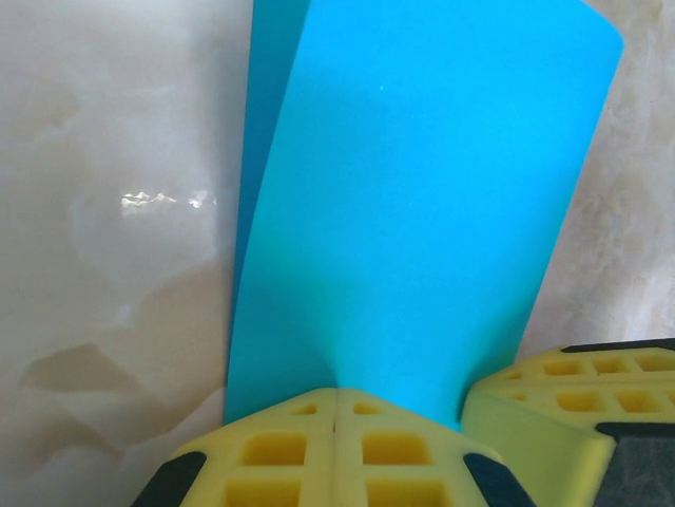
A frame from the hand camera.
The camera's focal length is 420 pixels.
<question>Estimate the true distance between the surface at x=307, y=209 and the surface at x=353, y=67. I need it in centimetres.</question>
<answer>~2.8 cm</answer>
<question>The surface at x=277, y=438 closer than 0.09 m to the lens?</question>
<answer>Yep</answer>
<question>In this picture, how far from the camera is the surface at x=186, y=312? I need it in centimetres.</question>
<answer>~7.1 cm</answer>
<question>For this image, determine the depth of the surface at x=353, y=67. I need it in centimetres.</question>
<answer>~7.6 cm</answer>
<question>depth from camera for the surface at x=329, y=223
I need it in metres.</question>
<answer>~0.080 m</answer>
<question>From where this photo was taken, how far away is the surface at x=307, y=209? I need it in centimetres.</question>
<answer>~7.7 cm</answer>
